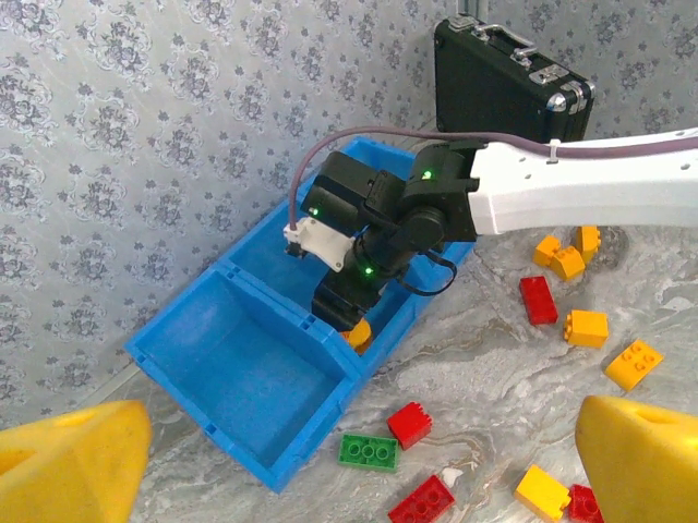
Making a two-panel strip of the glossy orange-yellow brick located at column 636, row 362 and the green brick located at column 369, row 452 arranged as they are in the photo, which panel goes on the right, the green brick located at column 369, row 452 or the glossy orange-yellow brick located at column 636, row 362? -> the glossy orange-yellow brick
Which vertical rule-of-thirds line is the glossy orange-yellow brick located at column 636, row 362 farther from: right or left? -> left
